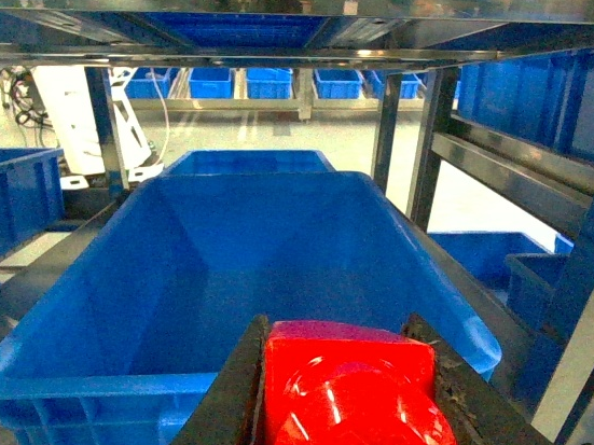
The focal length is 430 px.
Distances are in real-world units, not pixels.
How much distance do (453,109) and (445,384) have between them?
1.080 meters

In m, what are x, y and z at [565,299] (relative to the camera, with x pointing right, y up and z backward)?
(0.240, -0.069, -0.386)

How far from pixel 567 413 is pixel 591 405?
0.083m

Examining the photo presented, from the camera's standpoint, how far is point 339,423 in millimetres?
64

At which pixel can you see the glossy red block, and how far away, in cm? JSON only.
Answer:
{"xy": [355, 414], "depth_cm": 6.5}

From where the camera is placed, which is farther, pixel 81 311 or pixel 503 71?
pixel 503 71

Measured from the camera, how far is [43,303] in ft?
1.089

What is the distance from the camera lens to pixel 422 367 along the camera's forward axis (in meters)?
0.077

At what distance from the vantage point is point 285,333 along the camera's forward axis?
0.080m

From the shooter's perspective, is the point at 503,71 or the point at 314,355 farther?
the point at 503,71

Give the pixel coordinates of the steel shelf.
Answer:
(267,52)

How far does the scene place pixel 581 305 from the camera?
1.204 feet

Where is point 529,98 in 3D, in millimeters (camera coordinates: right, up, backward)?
(423, 226, -791)

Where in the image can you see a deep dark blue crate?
[213,239]

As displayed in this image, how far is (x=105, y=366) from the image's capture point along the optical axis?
15.94 inches

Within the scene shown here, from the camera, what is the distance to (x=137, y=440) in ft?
0.873

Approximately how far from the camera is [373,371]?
7.0 cm

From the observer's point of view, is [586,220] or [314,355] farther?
[586,220]

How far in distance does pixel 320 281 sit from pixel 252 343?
1.958 feet
